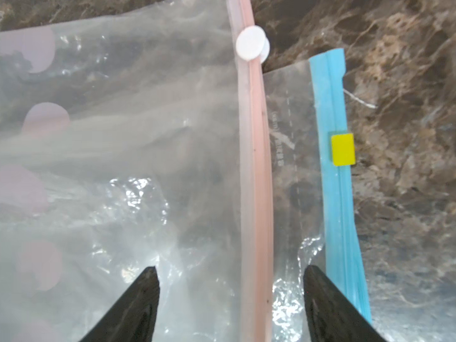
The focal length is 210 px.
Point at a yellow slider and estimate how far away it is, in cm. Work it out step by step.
Location: (343, 150)
Endpoints: (342, 134), (344, 165)
Apparent size = √((344 - 342)² + (165 - 134)²) = 31 px
Real size ≈ 1.5 cm
Depth = focal length × real size / apparent size = 210 × 1.5 / 31 = 10.2 cm
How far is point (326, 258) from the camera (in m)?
0.11
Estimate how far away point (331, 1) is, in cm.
11.2
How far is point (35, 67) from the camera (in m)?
0.17
